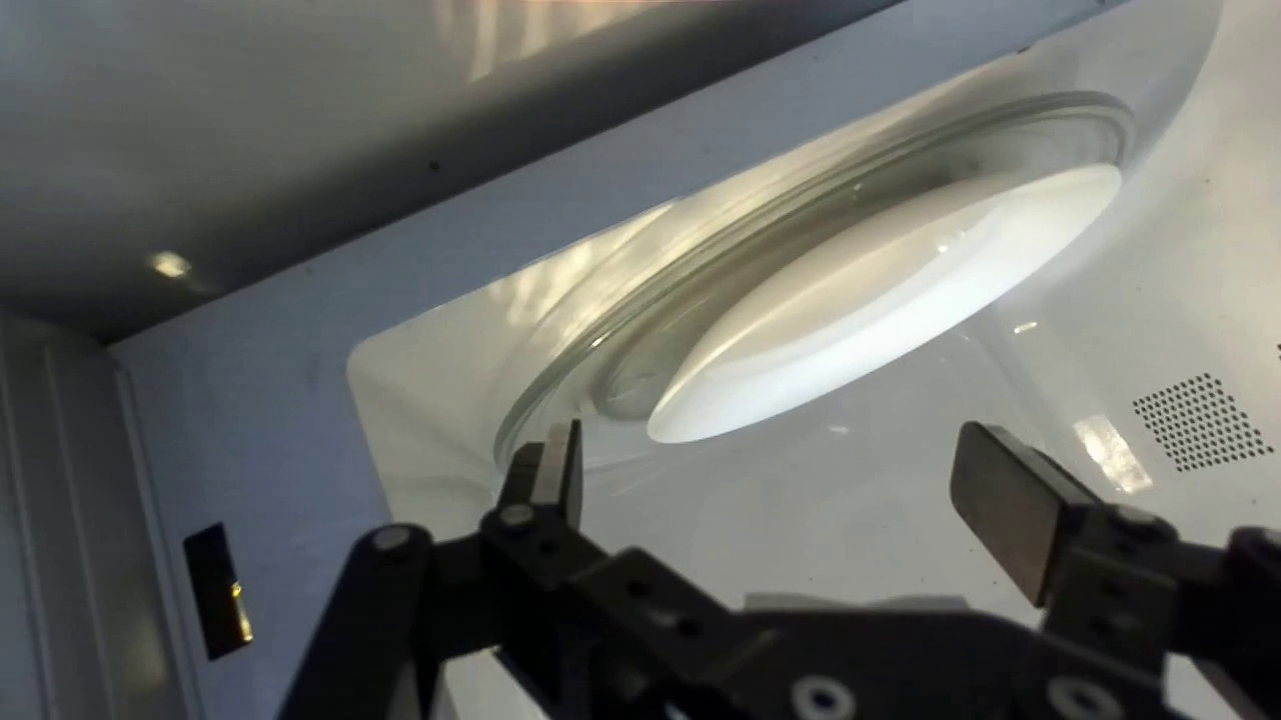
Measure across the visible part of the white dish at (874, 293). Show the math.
Actual span ≈ 16.6 cm
Opposite edges: (653, 411), (1110, 165)
Apparent span = sqrt((1110 - 653)^2 + (411 - 165)^2) = 519 px
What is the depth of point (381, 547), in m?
0.106
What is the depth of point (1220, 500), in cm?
31.6
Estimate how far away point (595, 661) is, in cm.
9.1
